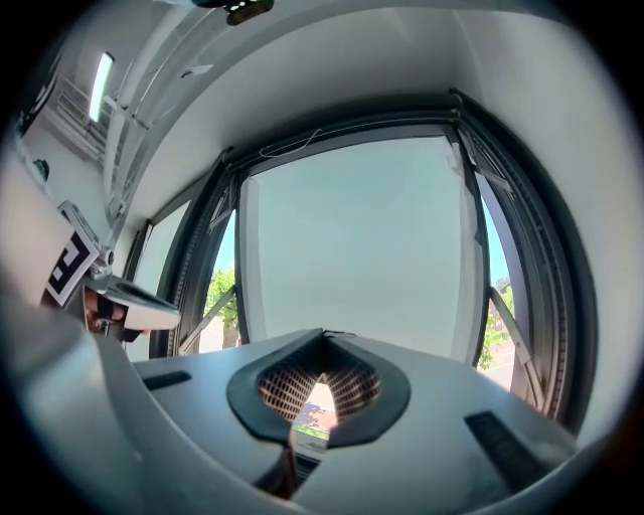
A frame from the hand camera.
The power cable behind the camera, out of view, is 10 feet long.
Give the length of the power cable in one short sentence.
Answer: The power cable is 10 feet long.
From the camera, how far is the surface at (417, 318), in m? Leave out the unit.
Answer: 0.351
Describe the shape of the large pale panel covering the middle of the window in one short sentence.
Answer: The panel is roughly rectangular.
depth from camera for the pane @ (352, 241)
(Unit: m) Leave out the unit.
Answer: 0.422
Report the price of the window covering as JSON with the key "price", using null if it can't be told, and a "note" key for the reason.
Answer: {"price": null, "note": "The price can't be told from the photo."}
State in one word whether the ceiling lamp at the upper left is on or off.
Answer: On
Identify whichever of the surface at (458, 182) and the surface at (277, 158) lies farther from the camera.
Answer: surface at (277, 158)
